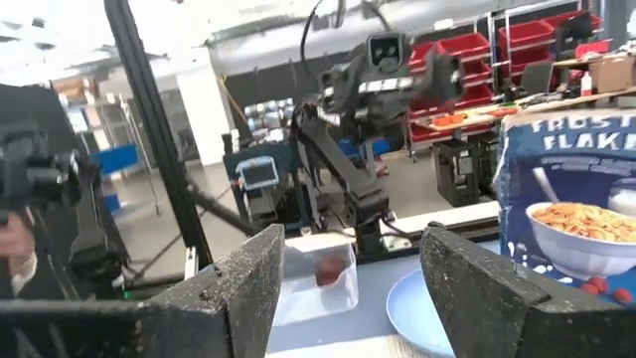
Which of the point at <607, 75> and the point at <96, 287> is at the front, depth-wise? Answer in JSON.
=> {"value": "point at <96, 287>"}
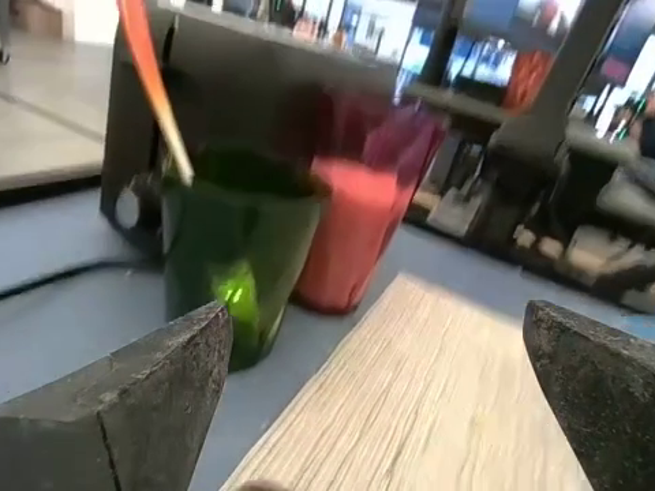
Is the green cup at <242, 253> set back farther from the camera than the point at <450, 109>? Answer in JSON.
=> {"value": false}
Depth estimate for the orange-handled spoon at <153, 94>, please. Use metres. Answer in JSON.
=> {"value_m": 0.22}
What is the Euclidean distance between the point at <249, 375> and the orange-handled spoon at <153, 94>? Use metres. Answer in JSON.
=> {"value_m": 0.16}
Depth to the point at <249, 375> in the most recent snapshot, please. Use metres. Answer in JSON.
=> {"value_m": 0.26}
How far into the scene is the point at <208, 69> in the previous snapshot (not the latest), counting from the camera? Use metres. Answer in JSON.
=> {"value_m": 4.43}
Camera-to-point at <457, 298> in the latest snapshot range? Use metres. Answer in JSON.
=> {"value_m": 0.41}
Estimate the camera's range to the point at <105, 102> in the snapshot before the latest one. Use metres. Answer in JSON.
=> {"value_m": 3.70}
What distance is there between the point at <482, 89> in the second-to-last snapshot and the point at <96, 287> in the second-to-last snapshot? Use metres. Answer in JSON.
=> {"value_m": 4.04}
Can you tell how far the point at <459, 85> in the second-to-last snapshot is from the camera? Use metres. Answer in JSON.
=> {"value_m": 0.39}
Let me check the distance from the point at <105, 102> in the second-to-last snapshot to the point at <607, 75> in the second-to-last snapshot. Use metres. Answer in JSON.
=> {"value_m": 5.02}
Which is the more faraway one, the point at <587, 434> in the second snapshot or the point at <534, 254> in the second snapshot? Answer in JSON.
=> {"value": "point at <534, 254> in the second snapshot"}
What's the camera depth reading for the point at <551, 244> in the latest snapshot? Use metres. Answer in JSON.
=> {"value_m": 0.55}
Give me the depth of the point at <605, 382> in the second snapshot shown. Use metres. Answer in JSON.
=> {"value_m": 0.08}
